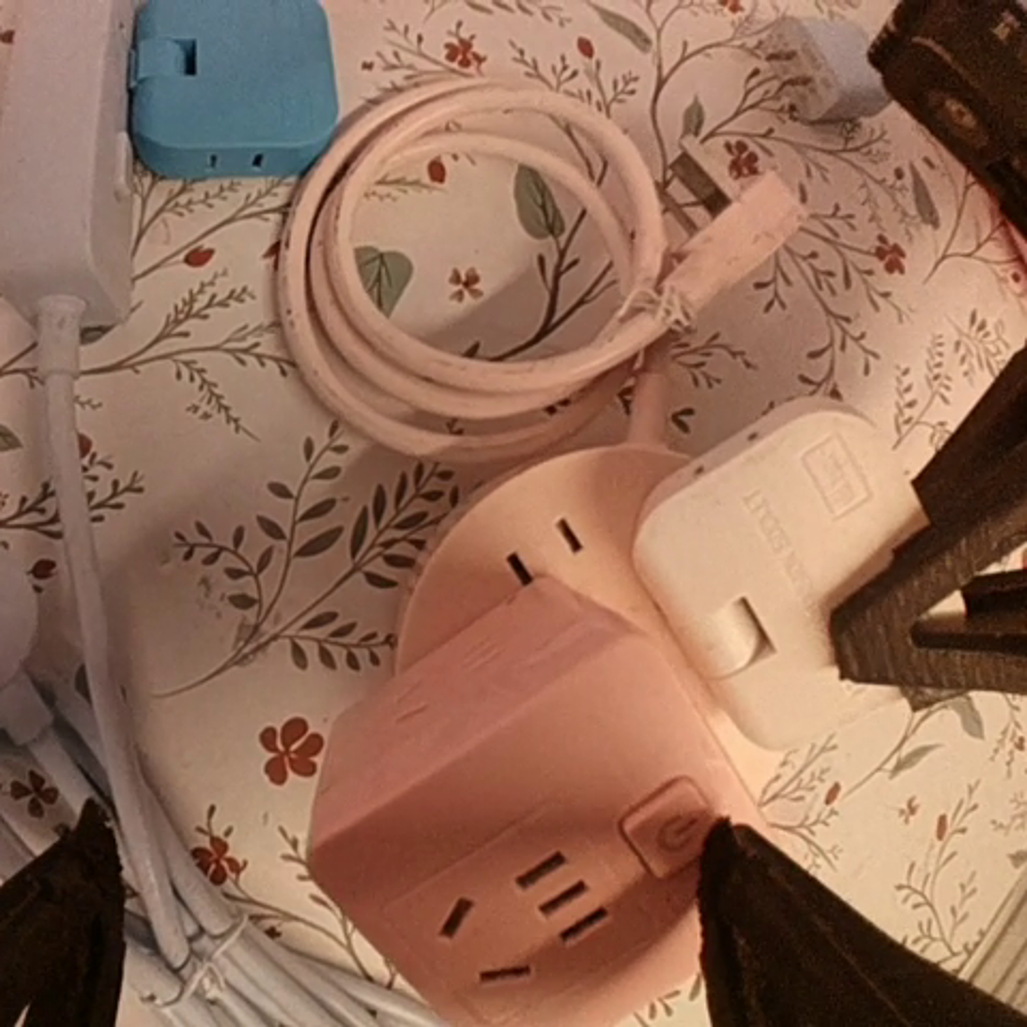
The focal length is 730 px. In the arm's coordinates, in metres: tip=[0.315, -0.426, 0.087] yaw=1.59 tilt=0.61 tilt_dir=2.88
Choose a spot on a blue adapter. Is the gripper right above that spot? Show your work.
Blue adapter: at (232, 75)
Spot straight below the gripper: (411, 873)
Gap right in the picture: about -0.038 m
Gap up in the picture: about 0.178 m
Picture right, in the arm's axes = (cos(yaw), sin(yaw)) = (cos(1.59), sin(1.59)) = (-0.019, 1.000)
Picture up, in the arm's axes = (-sin(yaw), cos(yaw)) = (-1.000, -0.019)
Move = gap right * picture right + gap up * picture up = -0.038 * (-0.019, 1.000) + 0.178 * (-1.000, -0.019) = (-0.177, -0.041) m
Target = tip + move = (0.315, -0.426) + (-0.177, -0.041) = (0.138, -0.467) m
Distance to move = sqrt((-0.177)^2 + (-0.041)^2) = 0.182 m
Lined up (within 0.02 m)? 0.182 >= 0.02, so no
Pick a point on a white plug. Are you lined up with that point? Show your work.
White plug: at (60, 161)
Spot straight below the gripper: (411, 873)
Gap right in the picture: about -0.071 m
Gap up in the picture: about 0.132 m
Picture right, in the arm's axes = (cos(yaw), sin(yaw)) = (cos(1.59), sin(1.59)) = (-0.019, 1.000)
Picture up, in the arm's axes = (-sin(yaw), cos(yaw)) = (-1.000, -0.019)
Move = gap right * picture right + gap up * picture up = -0.071 * (-0.019, 1.000) + 0.132 * (-1.000, -0.019) = (-0.131, -0.074) m
Target = tip + move = (0.315, -0.426) + (-0.131, -0.074) = (0.184, -0.500) m
Distance to move = sqrt((-0.131)^2 + (-0.074)^2) = 0.150 m
Lined up (within 0.02 m)? 0.150 >= 0.02, so no
